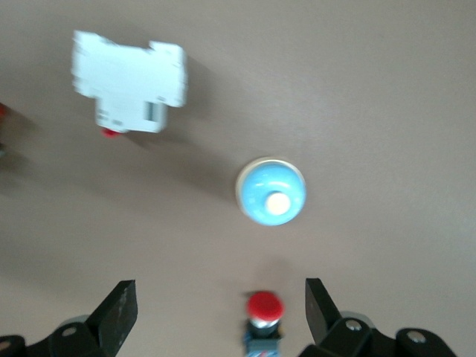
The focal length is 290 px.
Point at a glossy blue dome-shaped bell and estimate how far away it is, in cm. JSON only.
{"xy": [270, 184], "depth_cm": 24.9}
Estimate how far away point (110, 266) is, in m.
0.29
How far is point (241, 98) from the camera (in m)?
0.26
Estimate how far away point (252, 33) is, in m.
0.24
